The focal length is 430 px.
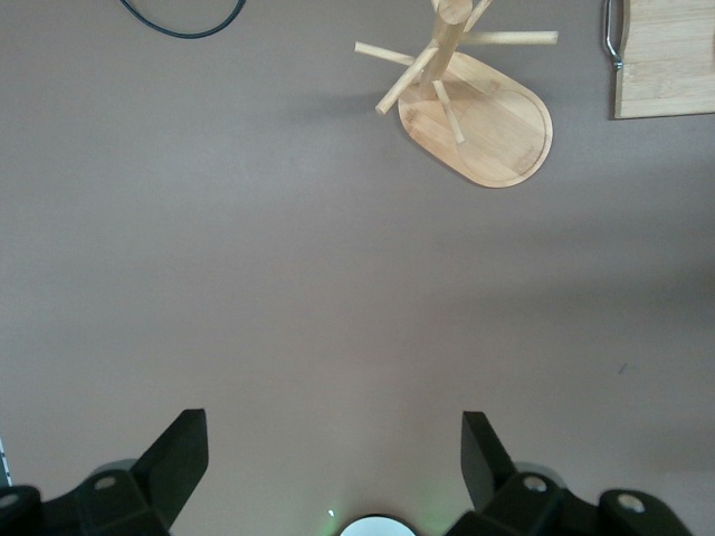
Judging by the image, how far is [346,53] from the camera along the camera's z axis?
589 millimetres

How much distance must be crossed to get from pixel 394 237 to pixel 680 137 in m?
0.405

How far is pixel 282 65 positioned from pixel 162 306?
0.404 m

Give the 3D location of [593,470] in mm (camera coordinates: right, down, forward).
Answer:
(364, 309, 671)

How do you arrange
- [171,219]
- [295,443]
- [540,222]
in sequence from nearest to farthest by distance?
[540,222] → [171,219] → [295,443]

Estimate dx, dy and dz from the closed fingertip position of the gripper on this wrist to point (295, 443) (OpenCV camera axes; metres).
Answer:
(-0.097, 0.217, 0.539)

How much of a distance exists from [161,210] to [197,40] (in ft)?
0.809

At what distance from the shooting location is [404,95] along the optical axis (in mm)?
583

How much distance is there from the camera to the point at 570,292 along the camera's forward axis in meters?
0.624

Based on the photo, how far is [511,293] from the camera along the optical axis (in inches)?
24.85

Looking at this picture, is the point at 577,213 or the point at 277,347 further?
the point at 277,347

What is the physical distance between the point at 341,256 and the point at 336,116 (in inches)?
7.78

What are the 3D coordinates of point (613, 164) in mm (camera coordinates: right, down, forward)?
(346, -148, 588)

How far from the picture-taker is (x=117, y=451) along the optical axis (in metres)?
0.734

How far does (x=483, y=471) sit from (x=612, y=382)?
633mm

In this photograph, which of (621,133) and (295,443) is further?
(295,443)

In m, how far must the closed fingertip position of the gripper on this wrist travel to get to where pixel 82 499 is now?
0.085

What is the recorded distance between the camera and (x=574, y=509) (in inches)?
4.02

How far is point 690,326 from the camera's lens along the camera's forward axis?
0.620 m

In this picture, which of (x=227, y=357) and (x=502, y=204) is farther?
(x=227, y=357)

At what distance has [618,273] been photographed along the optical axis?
614mm

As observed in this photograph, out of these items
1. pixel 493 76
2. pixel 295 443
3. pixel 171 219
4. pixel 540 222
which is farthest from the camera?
pixel 295 443

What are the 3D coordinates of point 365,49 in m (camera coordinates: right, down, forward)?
(0.005, -0.231, 0.446)

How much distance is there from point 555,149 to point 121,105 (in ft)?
2.039

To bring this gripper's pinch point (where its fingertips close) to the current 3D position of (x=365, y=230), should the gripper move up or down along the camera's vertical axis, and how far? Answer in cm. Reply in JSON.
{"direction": "up", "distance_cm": 12.4}

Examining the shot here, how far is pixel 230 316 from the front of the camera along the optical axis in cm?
67.1

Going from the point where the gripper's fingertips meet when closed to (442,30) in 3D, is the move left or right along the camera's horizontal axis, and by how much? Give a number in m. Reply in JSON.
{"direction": "right", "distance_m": 0.073}
